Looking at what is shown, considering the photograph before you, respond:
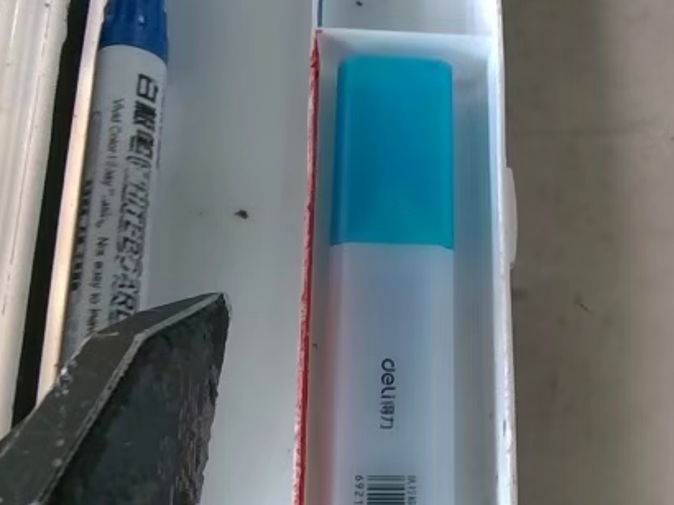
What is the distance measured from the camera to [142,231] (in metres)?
0.129

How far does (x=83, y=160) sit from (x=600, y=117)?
0.350 feet

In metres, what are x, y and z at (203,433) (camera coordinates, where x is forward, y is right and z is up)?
(0.090, -0.018, -0.025)

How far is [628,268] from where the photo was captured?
0.423 ft

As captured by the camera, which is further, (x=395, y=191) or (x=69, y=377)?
(x=395, y=191)

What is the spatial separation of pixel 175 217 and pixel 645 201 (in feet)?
0.320

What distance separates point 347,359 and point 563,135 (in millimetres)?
69

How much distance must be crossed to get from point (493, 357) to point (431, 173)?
0.123ft

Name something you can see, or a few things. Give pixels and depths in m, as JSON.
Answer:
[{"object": "blue-capped marker", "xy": [390, 377], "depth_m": 0.114}]

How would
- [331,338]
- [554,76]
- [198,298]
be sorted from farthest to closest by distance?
1. [554,76]
2. [331,338]
3. [198,298]

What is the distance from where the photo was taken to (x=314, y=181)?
128 mm

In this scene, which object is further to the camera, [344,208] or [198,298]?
[344,208]

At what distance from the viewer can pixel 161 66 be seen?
0.456 ft

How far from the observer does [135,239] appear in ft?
0.420

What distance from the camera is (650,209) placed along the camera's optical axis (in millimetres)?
133

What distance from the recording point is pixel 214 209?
13.4cm

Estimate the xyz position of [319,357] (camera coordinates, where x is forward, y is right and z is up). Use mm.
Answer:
(117, -3, -19)

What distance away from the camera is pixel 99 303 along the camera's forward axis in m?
0.121
